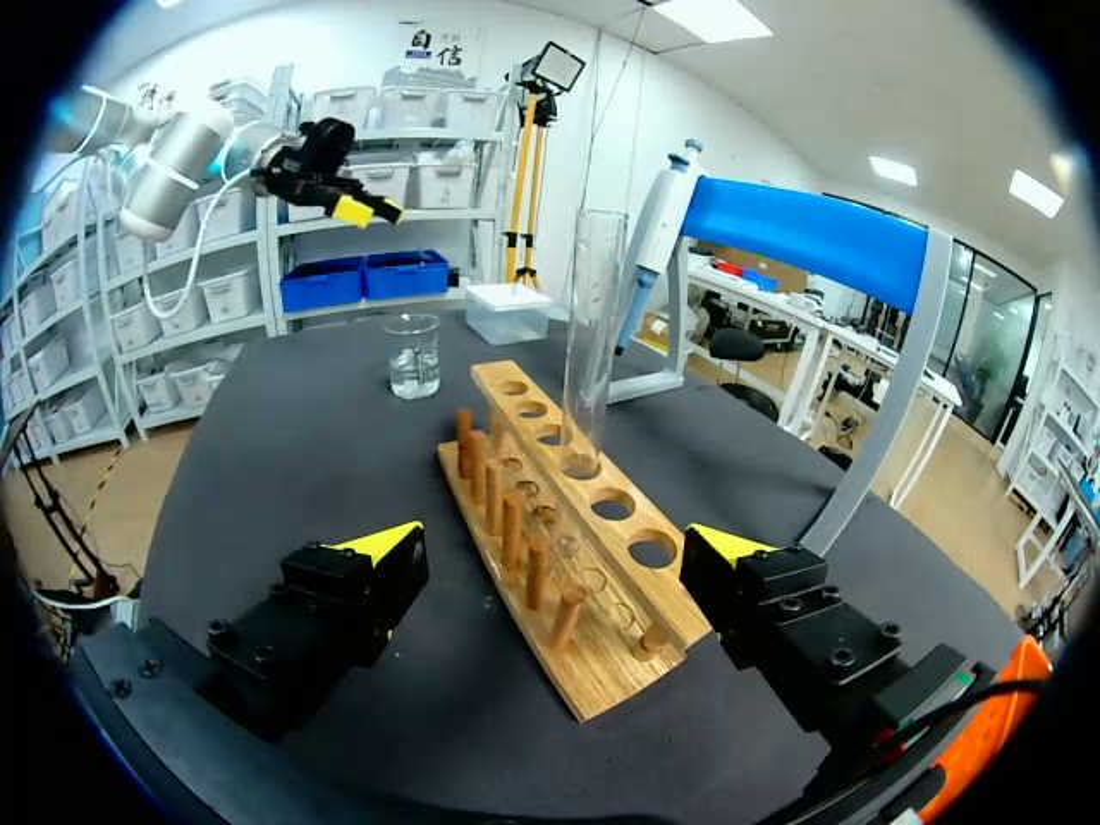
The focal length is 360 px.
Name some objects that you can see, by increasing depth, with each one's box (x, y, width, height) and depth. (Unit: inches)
wooden test tube rack: [438, 361, 270, 361], 6.8 in
glass beaker: [383, 313, 57, 87], 14.0 in
white storage bin: [466, 284, 86, 61], 20.7 in
white storage bin: [442, 89, 63, 47], 51.7 in
blue plastic bin: [280, 256, 86, 57], 53.9 in
black stool: [710, 328, 69, 93], 56.1 in
white storage bin: [409, 163, 67, 47], 56.2 in
blue plastic bin: [364, 249, 85, 50], 59.7 in

